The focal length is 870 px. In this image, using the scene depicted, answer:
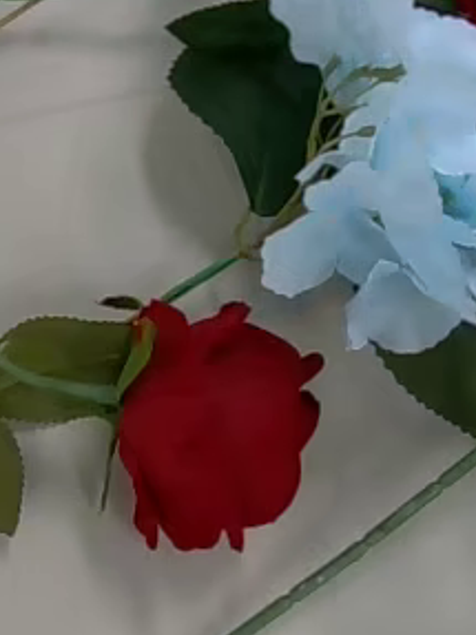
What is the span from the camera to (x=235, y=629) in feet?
0.994

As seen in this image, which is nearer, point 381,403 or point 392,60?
point 392,60

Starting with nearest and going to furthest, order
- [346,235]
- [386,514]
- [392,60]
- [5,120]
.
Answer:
[346,235], [392,60], [386,514], [5,120]

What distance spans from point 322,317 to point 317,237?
0.102 metres

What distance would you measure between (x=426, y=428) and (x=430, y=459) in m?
0.012

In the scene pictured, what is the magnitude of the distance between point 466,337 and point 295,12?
5.57 inches

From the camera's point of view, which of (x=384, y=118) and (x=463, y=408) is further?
(x=463, y=408)

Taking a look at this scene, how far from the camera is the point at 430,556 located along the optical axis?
318mm

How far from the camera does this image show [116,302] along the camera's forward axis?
1.081 ft

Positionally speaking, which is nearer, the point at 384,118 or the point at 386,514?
the point at 384,118

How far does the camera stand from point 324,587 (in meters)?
0.311

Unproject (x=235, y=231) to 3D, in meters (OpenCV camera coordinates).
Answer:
(-0.001, -0.035, 0.356)

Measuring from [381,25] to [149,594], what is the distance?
0.210 meters

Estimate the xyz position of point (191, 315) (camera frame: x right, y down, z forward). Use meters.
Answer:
(-0.018, -0.001, 0.342)

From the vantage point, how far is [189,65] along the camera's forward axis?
0.351 metres

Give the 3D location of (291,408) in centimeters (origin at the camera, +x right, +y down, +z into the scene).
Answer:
(1.6, 2.8, 27.1)

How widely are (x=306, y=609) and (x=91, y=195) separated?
0.183m

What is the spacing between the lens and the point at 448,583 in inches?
12.41

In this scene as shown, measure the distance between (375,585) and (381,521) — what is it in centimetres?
2.4

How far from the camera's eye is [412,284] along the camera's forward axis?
0.255 metres

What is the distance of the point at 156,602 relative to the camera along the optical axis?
0.304 m

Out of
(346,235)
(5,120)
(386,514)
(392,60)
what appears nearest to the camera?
(346,235)

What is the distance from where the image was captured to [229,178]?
365 mm
